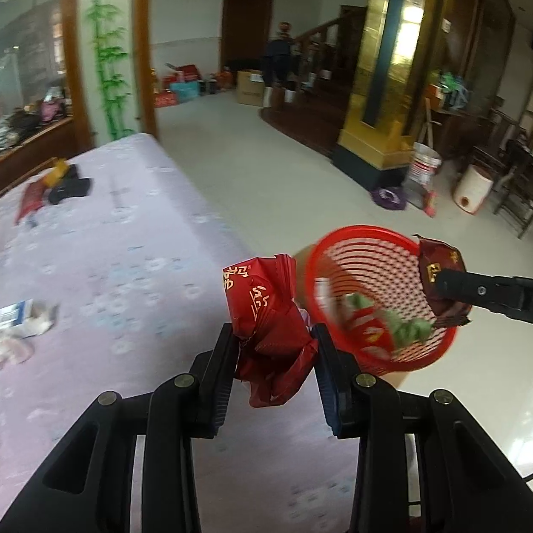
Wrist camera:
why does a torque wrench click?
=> The click tells you the set torque has been reached, so you stop tightening.
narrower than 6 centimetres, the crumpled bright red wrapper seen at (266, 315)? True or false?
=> true
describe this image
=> A wrist-view shot of a black gripper holding a crumpled red wrapper beside a table with a pale flowered cloth, with a red basket, a second gripper and a large room with stairs behind.
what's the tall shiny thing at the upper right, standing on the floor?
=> a gold mirrored pillar with a dark base
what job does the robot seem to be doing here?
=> It looks like it's clearing wrappers off the table into a basket.
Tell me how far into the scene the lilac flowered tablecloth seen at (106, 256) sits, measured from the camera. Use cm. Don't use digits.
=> thirty-two centimetres
